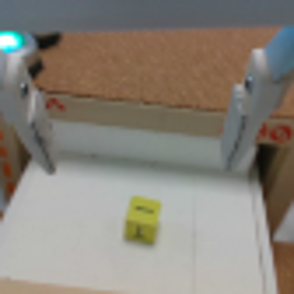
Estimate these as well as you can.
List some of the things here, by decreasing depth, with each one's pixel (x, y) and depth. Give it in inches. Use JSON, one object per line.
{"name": "cardboard box", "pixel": [180, 82], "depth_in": 17.7}
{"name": "yellow cube", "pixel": [141, 218], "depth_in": 15.2}

